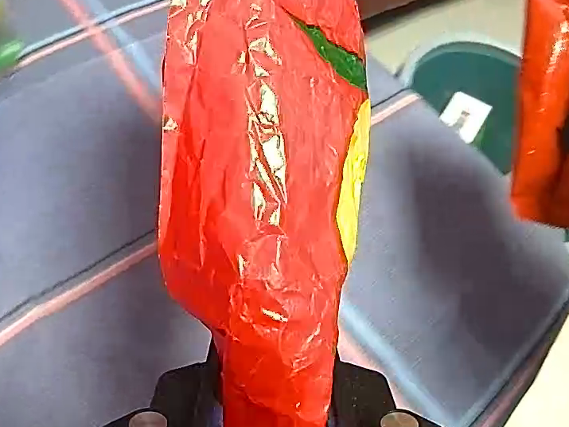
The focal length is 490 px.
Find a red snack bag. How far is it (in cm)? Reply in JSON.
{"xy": [266, 108], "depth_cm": 8.8}
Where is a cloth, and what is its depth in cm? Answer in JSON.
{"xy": [9, 310], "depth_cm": 19.2}
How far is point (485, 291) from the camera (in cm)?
23.3
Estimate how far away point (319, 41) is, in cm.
10.0
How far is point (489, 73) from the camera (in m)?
0.45
